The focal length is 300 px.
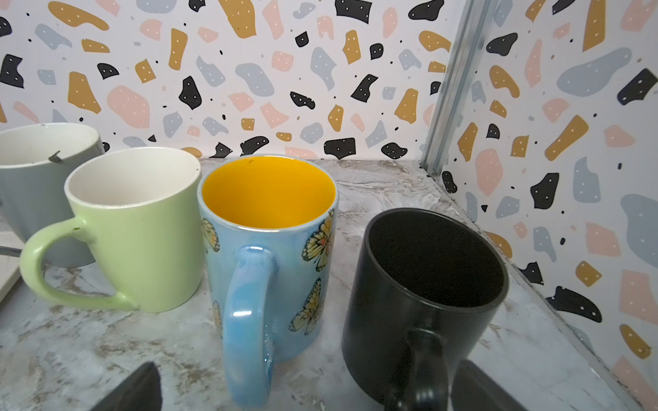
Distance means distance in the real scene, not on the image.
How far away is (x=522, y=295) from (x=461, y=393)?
24.8 cm

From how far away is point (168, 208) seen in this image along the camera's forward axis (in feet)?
0.581

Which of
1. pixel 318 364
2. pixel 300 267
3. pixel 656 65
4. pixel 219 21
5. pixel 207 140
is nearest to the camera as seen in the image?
pixel 300 267

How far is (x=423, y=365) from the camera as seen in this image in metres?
0.141

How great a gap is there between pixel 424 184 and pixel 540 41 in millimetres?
202

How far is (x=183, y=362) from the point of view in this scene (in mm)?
199

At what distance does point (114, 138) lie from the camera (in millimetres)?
438

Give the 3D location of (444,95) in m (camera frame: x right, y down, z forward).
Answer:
(0.180, -0.162, 0.485)

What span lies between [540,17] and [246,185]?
15.68 inches

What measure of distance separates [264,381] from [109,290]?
183 mm

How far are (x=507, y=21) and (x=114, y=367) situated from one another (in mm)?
549

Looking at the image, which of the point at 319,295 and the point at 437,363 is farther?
the point at 319,295

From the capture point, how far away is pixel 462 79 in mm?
466

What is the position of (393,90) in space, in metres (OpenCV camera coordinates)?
(0.099, -0.170, 0.482)

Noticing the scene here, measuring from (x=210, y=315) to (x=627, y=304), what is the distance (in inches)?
14.52

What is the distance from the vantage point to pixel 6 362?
183 millimetres

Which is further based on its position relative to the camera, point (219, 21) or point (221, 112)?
point (221, 112)

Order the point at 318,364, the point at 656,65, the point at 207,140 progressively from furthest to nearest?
the point at 207,140 > the point at 656,65 > the point at 318,364

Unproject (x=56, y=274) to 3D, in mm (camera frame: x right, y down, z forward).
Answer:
(-239, 57, 244)

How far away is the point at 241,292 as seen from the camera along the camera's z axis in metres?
0.129

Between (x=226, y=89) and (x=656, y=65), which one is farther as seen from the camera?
(x=226, y=89)

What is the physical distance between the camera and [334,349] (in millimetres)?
224

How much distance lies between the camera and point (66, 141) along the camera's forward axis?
9.77 inches
